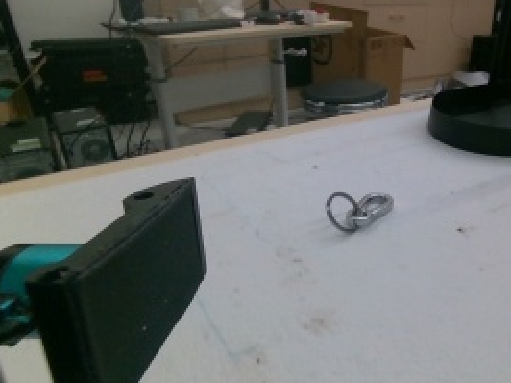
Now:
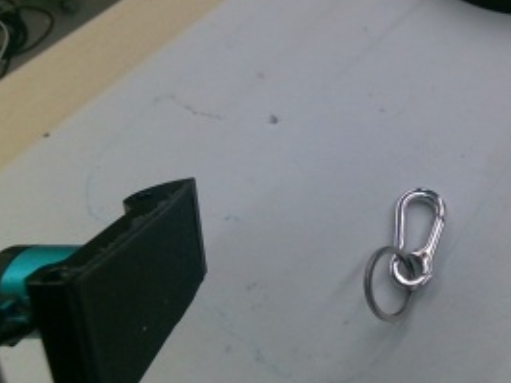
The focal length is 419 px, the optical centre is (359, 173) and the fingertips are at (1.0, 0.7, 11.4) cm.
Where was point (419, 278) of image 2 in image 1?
[364, 217]
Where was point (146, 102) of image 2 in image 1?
[251, 153]
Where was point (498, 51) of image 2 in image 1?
[461, 163]
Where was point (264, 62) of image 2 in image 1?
[322, 149]
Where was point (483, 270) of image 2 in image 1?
[405, 229]
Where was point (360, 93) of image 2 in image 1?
[368, 165]
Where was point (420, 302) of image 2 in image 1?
[361, 232]
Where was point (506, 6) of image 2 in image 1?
[473, 147]
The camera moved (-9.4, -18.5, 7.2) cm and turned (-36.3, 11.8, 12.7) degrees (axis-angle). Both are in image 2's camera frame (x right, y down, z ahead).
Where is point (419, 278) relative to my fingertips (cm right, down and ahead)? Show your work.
Match in image 1: (364, 217)
Lens distortion: small
Without the rotation = (364, 217) rotated by (36.3, -11.8, -12.7) degrees = (246, -64)
Parallax in y = -64 − 278 = -342 px
Pixels from centre = -64 − 173 = -237 px
Depth = (focal length × move down − pixels from centre × move ahead) ÷ parallax = (419 × (-18.5) − (-237) × 7.2) ÷ (-342) = (-7751.5 − (-1706.4)) ÷ (-342) = -6045.1 ÷ (-342) = 17.7 cm
Right of the camera = (x − centre x) × depth ÷ focal length = (419 − 359) × 17.7 ÷ 419 = 2.5 cm
Down from the camera = (y − centre y) × depth ÷ focal length = (278 − 173) × 17.7 ÷ 419 = 4.4 cm
From the fingertips = (right, down, depth) − fingertips = (2.5, 4.4, 17.7) − (1.0, 0.7, 11.4) = (1.5, 3.7, 6.3) cm
Is that point where the fingertips would close? no
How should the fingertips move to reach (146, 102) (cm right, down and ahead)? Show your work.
Match in image 1: (251, 153)
Lens distortion: small
Without the rotation = (251, 153) rotated by (36.3, -11.8, -12.7) degrees = (65, -132)
Parallax in y = -132 − 102 = -234 px
Pixels from centre = -132 − 173 = -305 px
Depth = (focal length × move down − pixels from centre × move ahead) ÷ parallax = (419 × (-18.5) − (-305) × 7.2) ÷ (-234) = (-7751.5 − (-2196)) ÷ (-234) = -5555.5 ÷ (-234) = 23.7 cm
Right of the camera = (x − centre x) × depth ÷ focal length = (146 − 359) × 23.7 ÷ 419 = -12.0 cm
Down from the camera = (y − centre y) × depth ÷ focal length = (102 − 173) × 23.7 ÷ 419 = -4.0 cm
From the fingertips = (right, down, depth) − fingertips = (-12.0, -4.0, 23.7) − (1.0, 0.7, 11.4) = (-13.0, -4.7, 12.3) cm
Is that point where the fingertips would close? no
